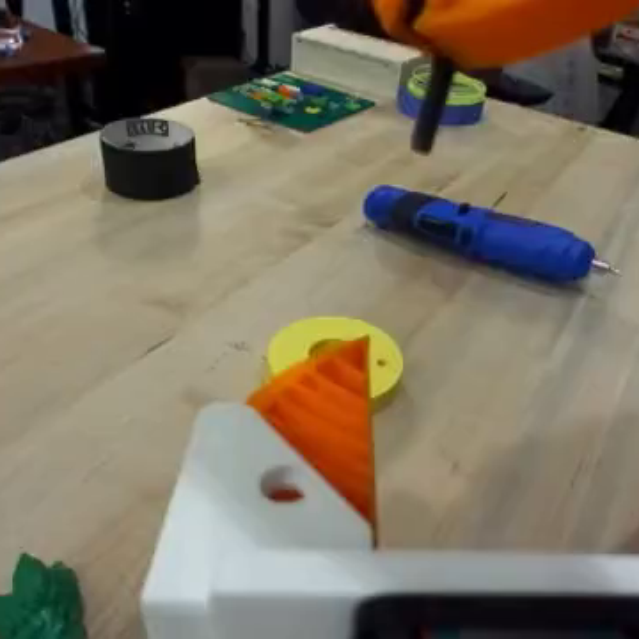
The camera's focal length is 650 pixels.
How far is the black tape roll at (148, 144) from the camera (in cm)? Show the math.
Real span ≈ 8.1 cm
Opposite edges: (104, 163), (194, 154)
Apparent span = √((194 - 104)² + (163 - 154)²) = 90 px
Distance from the camera = focal length × real span / apparent span = 650 × 8.1 / 90 = 58.5 cm
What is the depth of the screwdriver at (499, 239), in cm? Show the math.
Real span ≈ 23.8 cm
Opposite edges: (363, 204), (617, 271)
Apparent span = √((617 - 363)² + (271 - 204)²) = 263 px
Distance from the camera = focal length × real span / apparent span = 650 × 23.8 / 263 = 58.8 cm
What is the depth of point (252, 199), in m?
0.626
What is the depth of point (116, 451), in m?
0.360
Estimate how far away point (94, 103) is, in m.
2.732
